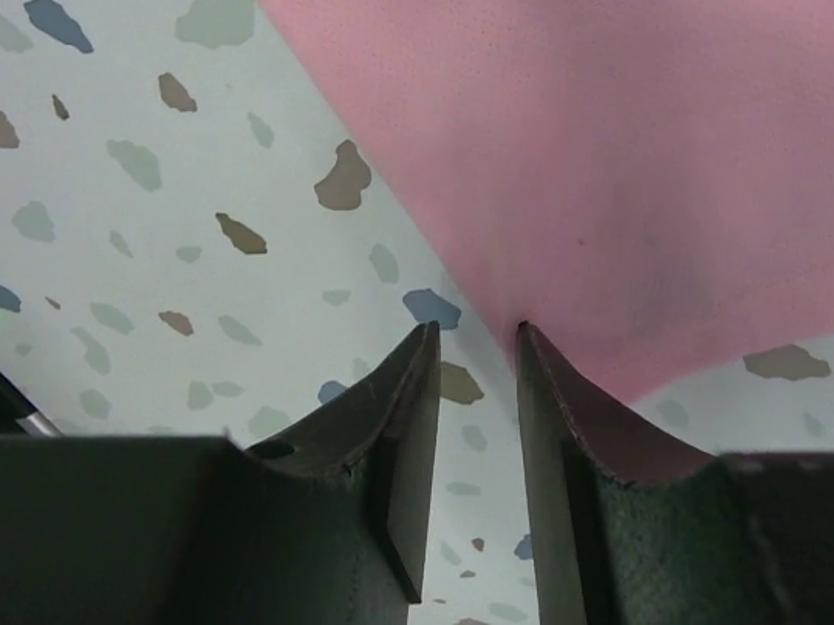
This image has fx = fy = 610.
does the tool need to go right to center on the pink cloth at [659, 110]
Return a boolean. True
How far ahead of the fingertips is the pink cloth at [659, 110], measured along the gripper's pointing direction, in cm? Close to 1.8 cm.
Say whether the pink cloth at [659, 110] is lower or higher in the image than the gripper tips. The pink cloth at [659, 110] is higher in the image.
